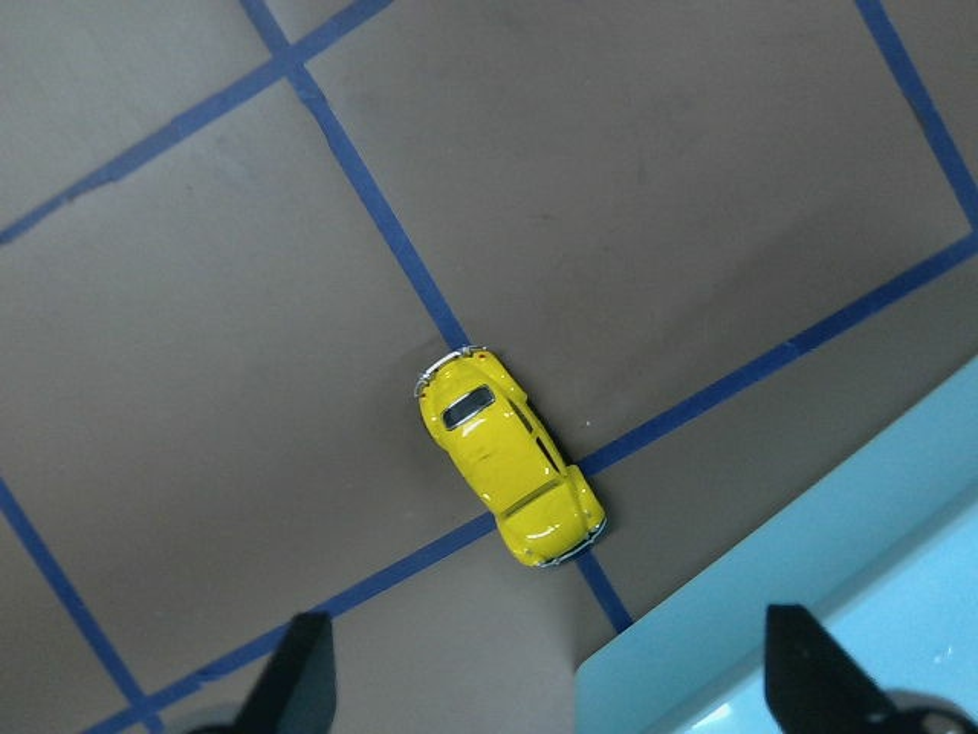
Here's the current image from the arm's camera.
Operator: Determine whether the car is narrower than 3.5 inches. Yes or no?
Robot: Yes.
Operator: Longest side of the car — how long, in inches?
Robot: 4.4
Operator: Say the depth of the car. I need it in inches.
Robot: 12.3
